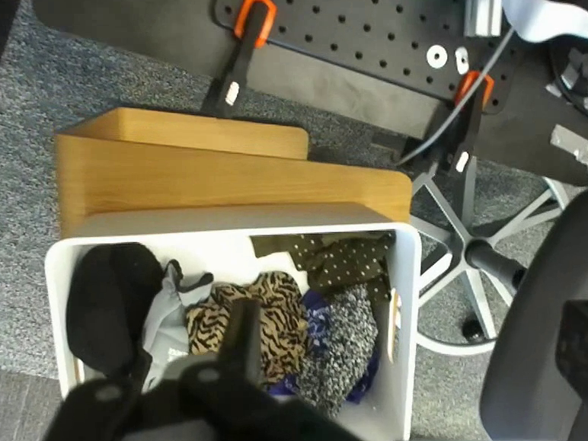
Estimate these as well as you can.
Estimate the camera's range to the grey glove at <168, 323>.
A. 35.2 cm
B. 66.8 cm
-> B. 66.8 cm
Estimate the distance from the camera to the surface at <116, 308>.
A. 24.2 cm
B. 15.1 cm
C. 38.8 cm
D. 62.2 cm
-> D. 62.2 cm
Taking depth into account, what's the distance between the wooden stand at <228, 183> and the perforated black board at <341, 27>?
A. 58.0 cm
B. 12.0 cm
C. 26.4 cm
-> C. 26.4 cm
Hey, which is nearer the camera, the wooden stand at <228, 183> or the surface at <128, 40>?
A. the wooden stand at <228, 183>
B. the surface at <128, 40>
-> B. the surface at <128, 40>
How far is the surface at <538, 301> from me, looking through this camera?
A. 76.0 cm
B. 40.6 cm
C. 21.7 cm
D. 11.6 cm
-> A. 76.0 cm
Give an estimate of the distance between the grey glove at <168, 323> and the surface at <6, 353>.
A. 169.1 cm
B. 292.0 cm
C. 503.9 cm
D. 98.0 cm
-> D. 98.0 cm
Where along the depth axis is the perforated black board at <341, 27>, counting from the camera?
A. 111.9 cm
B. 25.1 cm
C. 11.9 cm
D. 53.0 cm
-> D. 53.0 cm
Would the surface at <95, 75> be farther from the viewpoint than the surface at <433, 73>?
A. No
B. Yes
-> B. Yes
